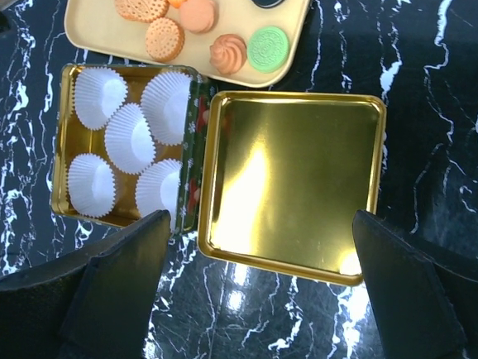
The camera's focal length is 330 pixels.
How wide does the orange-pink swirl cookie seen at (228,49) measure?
4cm.
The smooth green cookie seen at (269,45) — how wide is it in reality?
4cm.
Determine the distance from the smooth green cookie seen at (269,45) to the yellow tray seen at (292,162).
12cm.
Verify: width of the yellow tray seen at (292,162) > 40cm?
No.
